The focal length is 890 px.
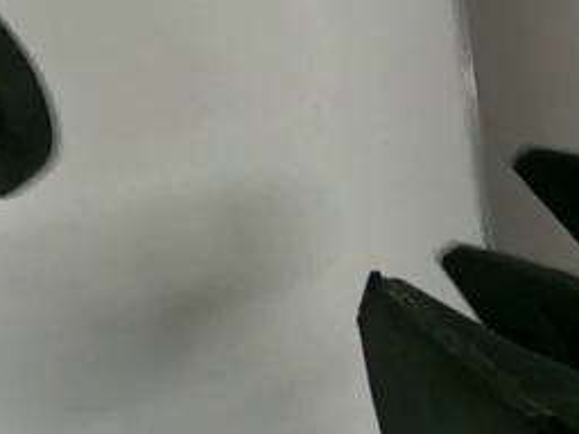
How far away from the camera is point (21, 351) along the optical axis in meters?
0.425

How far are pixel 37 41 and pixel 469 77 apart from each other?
404 millimetres

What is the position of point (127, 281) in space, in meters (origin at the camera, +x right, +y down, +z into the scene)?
(-0.088, 0.035, 0.474)

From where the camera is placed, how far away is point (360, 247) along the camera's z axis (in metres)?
0.626

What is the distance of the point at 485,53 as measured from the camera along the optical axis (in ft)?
2.611

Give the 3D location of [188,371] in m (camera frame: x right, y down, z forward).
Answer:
(-0.058, 0.088, 0.506)

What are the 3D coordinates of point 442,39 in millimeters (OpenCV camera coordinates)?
(115, -138, 706)

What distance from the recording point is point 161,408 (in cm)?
49.1

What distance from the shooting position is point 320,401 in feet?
1.939

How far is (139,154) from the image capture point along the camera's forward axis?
0.481m

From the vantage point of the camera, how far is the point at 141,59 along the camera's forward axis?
0.482 metres

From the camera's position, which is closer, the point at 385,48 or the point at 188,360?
the point at 188,360

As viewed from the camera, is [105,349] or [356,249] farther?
[356,249]

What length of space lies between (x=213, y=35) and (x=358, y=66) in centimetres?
13.8

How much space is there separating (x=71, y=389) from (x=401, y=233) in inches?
11.68

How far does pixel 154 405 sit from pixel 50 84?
0.185 metres

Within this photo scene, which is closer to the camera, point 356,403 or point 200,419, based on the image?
point 200,419

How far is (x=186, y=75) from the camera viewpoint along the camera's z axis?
0.508 meters

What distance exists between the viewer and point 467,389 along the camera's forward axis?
10.7 cm

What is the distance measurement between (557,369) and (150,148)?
0.400 meters

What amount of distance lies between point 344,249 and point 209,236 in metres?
0.126
